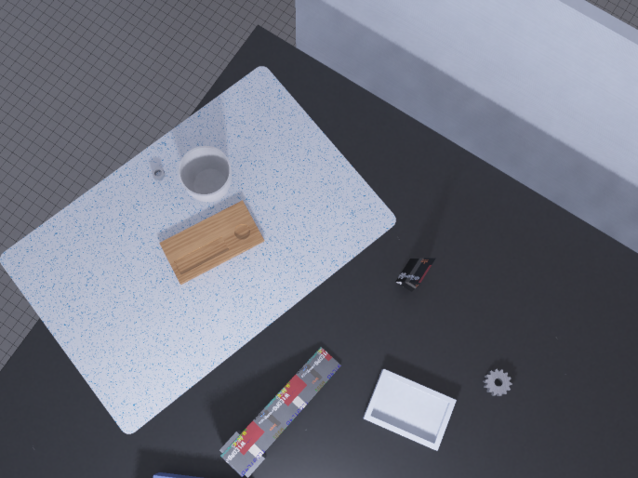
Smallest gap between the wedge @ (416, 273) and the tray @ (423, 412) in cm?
13.5

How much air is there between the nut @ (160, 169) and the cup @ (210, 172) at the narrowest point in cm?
4.3

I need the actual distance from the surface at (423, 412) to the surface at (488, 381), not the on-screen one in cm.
11.3

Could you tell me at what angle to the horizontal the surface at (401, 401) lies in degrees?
0

